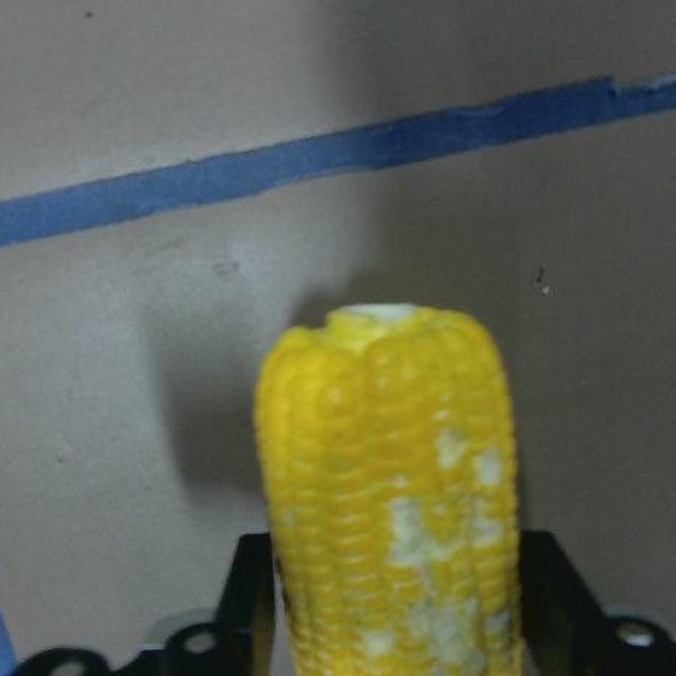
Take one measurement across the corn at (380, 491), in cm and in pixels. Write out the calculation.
Physical size ≈ 4.9 cm
Endpoints: (265, 496), (516, 487)
Size in pixels = √((516 - 265)² + (496 - 487)²) = 251 px
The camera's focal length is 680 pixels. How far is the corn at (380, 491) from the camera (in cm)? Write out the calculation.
Distance = focal length · physical size / size in pixels = 680 · 4.9 / 251 = 13.3 cm
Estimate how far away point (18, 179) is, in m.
0.154
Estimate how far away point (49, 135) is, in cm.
15.2
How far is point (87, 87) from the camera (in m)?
0.151
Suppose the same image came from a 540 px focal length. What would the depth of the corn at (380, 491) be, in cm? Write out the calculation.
Distance = focal length · physical size / size in pixels = 540 · 4.9 / 251 = 10.5 cm
